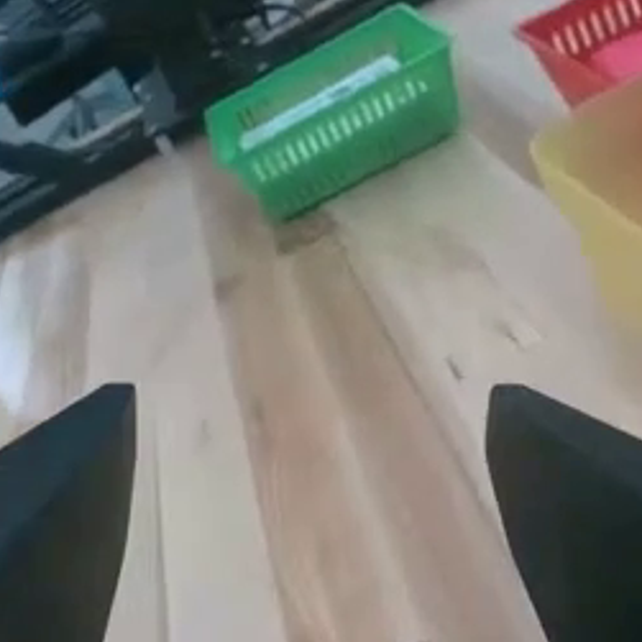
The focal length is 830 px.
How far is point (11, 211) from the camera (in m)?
0.770
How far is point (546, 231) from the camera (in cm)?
37.8
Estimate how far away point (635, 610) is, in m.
0.074
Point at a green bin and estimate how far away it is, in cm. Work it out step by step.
Pixel: (354, 108)
Edge pixels: (233, 172), (448, 55)
Span in pixels = √((448 − 233)² + (172 − 55)²) = 245 px
Physical span ≈ 13.9 cm
Depth = focal length × physical span ÷ span in pixels = 830 × 13.9 ÷ 245 = 47.1 cm
